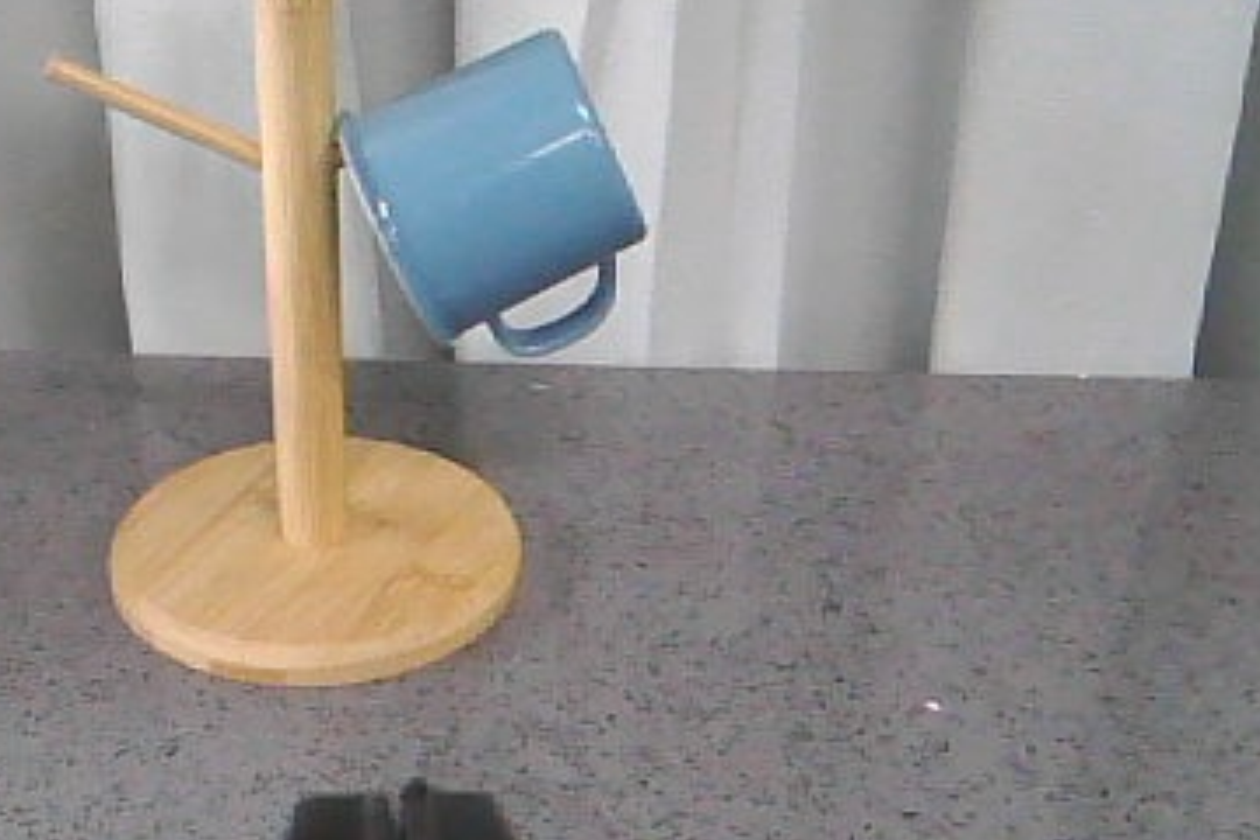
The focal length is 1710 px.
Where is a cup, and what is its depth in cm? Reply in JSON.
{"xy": [488, 176], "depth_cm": 45.7}
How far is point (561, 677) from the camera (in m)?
0.498
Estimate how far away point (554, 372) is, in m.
0.657
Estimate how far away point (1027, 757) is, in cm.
46.4
